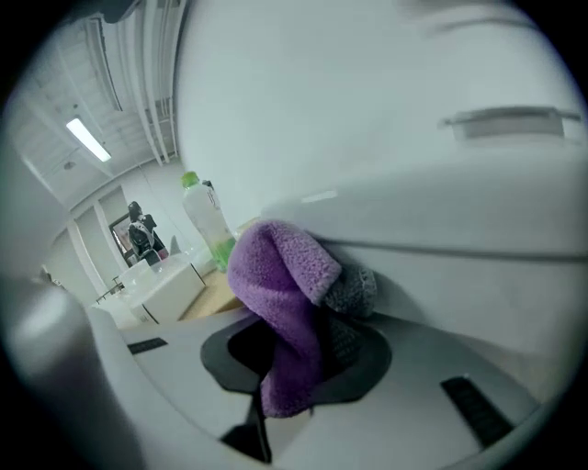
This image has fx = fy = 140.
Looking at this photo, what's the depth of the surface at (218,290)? 17.8 centimeters
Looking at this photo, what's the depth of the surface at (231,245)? 23.8 centimeters
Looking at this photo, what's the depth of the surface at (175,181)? 208.0 centimeters
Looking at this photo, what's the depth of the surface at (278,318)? 7.9 centimeters
